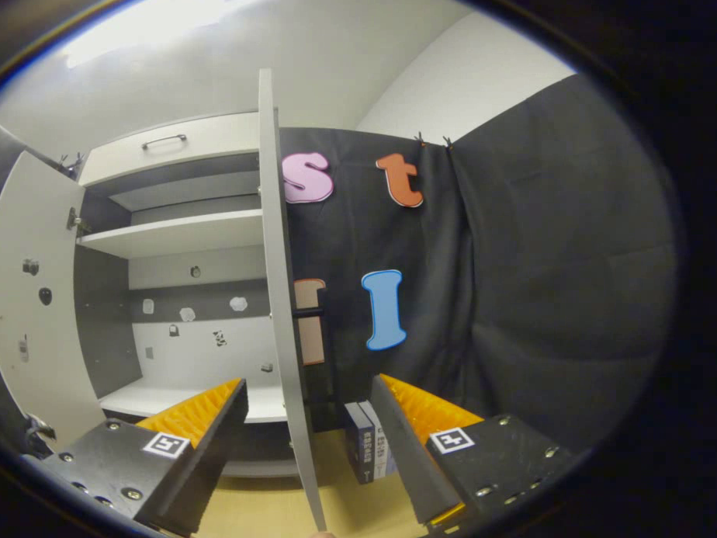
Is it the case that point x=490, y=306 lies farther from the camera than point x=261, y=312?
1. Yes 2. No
1
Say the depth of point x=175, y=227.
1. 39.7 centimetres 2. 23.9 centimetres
1
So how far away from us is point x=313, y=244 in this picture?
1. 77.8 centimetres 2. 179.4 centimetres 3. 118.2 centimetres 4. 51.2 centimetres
1
